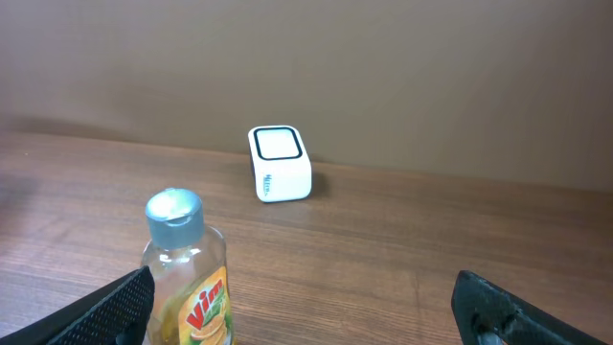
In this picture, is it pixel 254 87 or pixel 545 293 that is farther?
pixel 254 87

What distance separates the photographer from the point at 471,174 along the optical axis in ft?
1.97

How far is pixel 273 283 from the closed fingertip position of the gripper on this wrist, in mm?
265

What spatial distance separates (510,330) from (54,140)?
0.89m

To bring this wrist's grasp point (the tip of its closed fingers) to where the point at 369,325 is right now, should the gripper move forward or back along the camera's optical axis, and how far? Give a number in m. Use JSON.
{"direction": "forward", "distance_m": 0.204}

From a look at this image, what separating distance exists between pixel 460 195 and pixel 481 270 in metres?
0.19

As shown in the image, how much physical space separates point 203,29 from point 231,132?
0.663 feet

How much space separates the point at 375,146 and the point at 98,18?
0.59 meters

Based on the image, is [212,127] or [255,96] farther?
[212,127]

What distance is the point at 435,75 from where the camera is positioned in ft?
1.75

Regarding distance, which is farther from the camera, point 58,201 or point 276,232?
point 58,201

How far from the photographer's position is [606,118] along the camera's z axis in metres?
0.52

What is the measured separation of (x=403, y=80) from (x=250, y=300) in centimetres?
43.8

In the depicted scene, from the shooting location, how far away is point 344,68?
1.824 feet

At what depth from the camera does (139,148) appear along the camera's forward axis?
2.226 ft

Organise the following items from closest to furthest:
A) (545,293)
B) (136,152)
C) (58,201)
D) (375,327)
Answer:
(375,327)
(545,293)
(58,201)
(136,152)

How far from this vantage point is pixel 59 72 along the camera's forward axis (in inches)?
26.17

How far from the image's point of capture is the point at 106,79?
65.1cm

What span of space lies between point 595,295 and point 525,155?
291 mm

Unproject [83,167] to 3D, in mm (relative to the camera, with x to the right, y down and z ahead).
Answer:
(-418, -9, 587)

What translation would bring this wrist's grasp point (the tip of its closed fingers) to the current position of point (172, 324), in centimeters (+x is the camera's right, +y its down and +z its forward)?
(-8.3, 6.2, 10.2)

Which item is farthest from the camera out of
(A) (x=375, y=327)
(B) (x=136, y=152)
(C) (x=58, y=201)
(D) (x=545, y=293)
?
(B) (x=136, y=152)

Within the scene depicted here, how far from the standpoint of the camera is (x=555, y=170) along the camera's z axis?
0.57 meters

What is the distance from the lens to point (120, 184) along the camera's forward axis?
531 mm

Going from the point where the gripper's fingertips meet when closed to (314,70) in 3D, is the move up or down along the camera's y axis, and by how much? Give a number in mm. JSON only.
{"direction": "up", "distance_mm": 220}

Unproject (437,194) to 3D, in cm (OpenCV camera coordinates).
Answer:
(23.2, 3.8, 53.7)

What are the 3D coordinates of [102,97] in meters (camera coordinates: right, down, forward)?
(-0.440, -0.163, 0.674)
